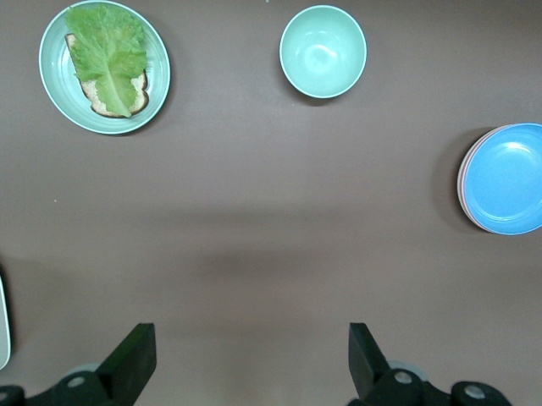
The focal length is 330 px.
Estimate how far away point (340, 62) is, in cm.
53.8
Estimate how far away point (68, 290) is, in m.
0.596
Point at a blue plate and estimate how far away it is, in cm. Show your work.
Location: (503, 172)
Edge pixels: (502, 129), (502, 233)
Span in pixels = 233 − 129 = 104 px
True span ≈ 18.8 cm
Distance from the camera = focal length × true span ÷ span in pixels = 330 × 18.8 ÷ 104 = 59.7 cm
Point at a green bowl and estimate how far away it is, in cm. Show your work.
Location: (323, 52)
Edge pixels: (279, 51), (366, 51)
Span in pixels = 366 − 279 = 87 px
True span ≈ 13.5 cm
Distance from the camera = focal length × true span ÷ span in pixels = 330 × 13.5 ÷ 87 = 51.2 cm
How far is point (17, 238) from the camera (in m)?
0.574
